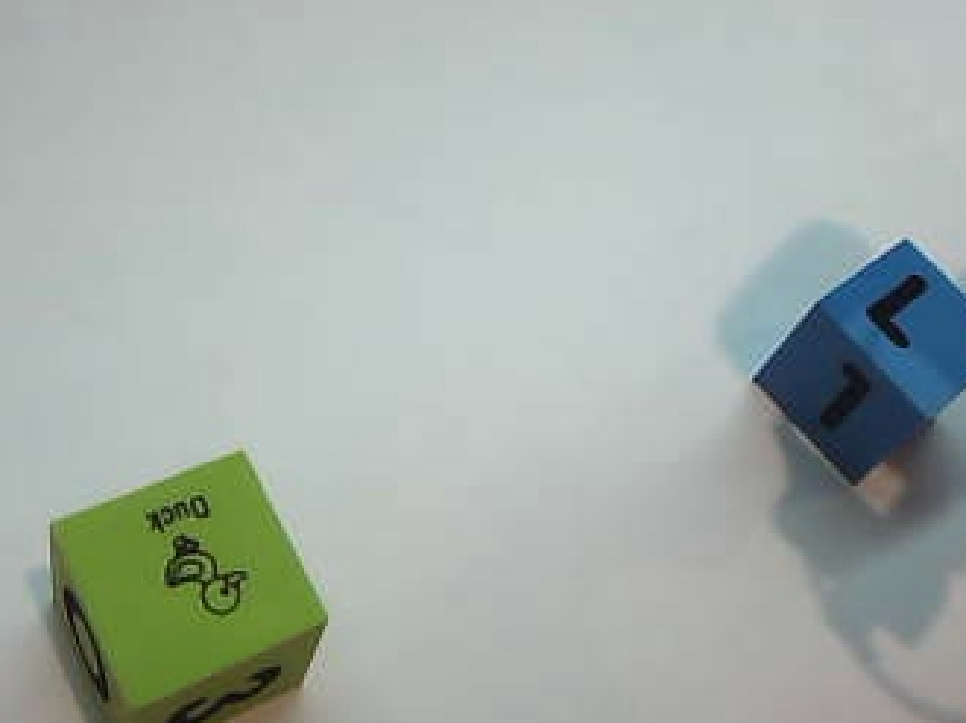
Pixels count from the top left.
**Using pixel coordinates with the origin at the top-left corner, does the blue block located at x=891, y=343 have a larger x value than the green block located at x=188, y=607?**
Yes.

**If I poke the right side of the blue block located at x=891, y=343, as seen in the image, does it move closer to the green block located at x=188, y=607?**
Yes.

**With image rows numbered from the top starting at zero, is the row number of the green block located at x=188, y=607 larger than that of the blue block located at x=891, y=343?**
Yes.

